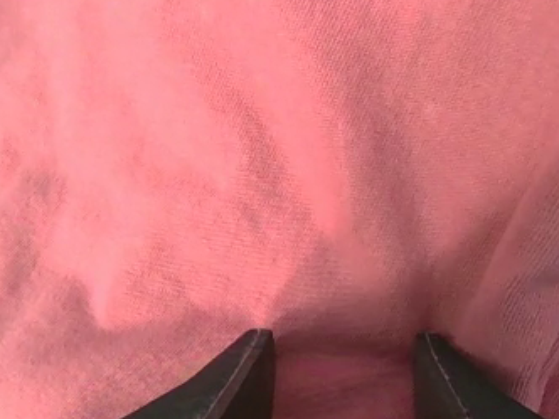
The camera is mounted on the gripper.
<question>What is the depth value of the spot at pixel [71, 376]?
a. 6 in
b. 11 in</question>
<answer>a.</answer>
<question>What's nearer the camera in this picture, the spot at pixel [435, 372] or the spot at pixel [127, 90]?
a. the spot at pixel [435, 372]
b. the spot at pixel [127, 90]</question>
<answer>a.</answer>
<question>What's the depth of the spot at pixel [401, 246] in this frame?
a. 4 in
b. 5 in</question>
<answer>b.</answer>
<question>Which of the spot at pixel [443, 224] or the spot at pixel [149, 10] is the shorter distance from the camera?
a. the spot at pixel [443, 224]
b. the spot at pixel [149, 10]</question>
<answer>a.</answer>
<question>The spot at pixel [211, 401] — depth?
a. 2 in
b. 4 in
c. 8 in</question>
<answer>b.</answer>
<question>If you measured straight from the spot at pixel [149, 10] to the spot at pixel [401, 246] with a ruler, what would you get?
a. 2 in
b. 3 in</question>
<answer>b.</answer>
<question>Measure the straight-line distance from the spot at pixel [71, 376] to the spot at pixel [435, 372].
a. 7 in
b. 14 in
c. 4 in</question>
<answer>c.</answer>
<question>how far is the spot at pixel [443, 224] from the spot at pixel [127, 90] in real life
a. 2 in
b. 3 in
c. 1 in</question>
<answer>b.</answer>
